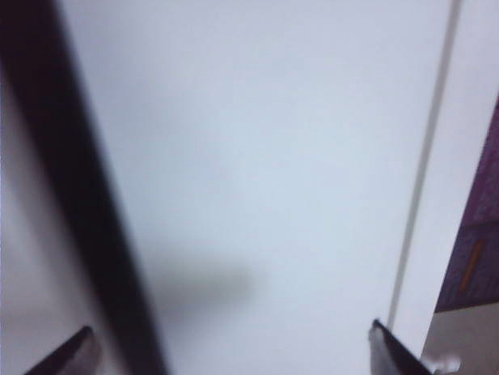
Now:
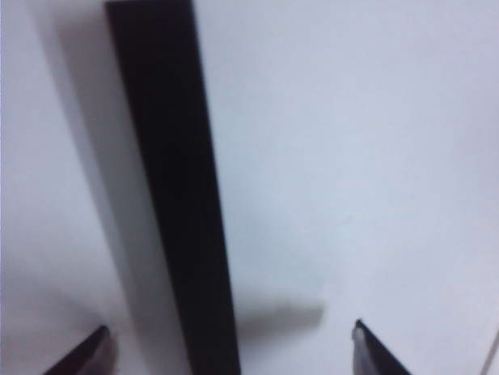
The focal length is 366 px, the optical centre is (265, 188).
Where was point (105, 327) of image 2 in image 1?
on the gripper
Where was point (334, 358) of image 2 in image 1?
[255, 307]
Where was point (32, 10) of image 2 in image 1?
out of view
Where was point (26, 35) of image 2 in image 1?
out of view
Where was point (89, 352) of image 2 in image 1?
on the gripper
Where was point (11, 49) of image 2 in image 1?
out of view
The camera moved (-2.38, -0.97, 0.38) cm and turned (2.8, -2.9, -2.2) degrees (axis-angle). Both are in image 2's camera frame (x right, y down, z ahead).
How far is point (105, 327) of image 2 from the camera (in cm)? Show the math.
In image 1: it moves with the camera, so can't triangulate
Estimated depth ≈ 9.4 cm
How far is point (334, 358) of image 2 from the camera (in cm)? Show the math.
In image 1: (255, 307)
Lens distortion: small
Corrected for the turn = (255, 307) rotated by (-2.8, 2.9, 2.2) degrees = (269, 327)
Parallax in x = 269 - 334 = -65 px
Pixels from centre = 269 - 265 = 4 px
Depth = (focal length * move right - pixels from centre * move ahead) / parallax = (366 * (-2.38) - 4 * 0.38) / (-65) = (-871.08 - 1.52) / (-65) = -872.6 / (-65) = 13.4 cm
